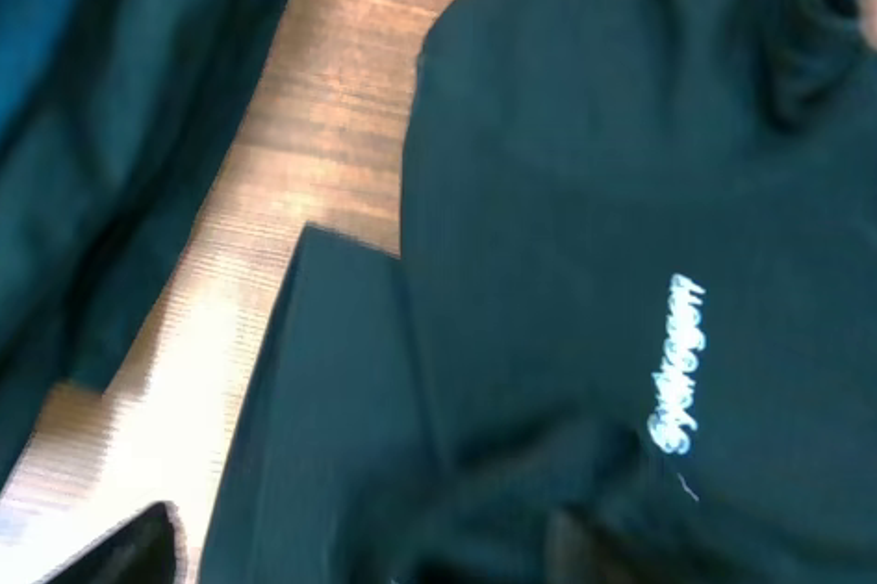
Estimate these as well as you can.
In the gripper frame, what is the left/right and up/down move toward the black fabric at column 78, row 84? 2.9 in left, then 2.3 in up
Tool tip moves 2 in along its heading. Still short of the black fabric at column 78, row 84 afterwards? Yes
